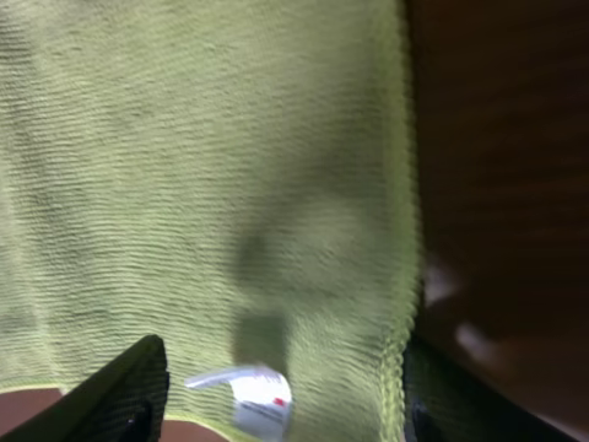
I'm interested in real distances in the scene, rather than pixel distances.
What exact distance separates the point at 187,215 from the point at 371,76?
0.210 feet

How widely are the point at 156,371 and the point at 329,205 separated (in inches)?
2.15

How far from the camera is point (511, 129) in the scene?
74mm

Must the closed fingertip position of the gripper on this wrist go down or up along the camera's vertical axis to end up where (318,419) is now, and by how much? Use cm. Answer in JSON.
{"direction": "down", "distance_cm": 2.0}

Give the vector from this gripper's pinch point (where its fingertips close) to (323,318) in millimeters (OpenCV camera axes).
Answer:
(11, -10, 4)

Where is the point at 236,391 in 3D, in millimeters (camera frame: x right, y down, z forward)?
(-18, 53, 122)

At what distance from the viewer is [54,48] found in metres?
0.124

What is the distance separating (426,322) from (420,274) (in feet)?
0.039

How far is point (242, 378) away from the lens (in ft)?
0.394

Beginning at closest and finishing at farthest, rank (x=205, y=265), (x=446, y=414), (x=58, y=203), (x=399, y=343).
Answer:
(x=446, y=414) → (x=399, y=343) → (x=205, y=265) → (x=58, y=203)

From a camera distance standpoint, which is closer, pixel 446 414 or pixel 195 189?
pixel 446 414

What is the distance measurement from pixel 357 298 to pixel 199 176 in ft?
0.177

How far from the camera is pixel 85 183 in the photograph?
0.132m

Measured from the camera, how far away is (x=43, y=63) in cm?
12.7

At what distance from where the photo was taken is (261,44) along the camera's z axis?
0.091 metres

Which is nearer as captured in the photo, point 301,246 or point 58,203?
point 301,246

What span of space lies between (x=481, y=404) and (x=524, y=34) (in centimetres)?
6.2

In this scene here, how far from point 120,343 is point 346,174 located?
4.09 inches

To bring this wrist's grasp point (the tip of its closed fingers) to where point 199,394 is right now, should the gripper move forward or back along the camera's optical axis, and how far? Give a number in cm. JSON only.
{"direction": "forward", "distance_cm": 3.5}

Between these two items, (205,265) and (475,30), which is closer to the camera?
(475,30)

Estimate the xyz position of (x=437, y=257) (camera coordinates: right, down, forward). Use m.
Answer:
(0.031, 0.008, 0.086)

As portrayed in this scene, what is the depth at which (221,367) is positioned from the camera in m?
0.123

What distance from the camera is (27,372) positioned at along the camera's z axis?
16.8 centimetres

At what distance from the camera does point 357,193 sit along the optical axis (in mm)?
90

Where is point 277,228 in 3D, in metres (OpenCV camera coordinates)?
(-0.004, 0.002, 0.101)

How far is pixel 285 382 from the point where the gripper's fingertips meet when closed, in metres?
0.020

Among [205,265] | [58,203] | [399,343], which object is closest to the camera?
[399,343]
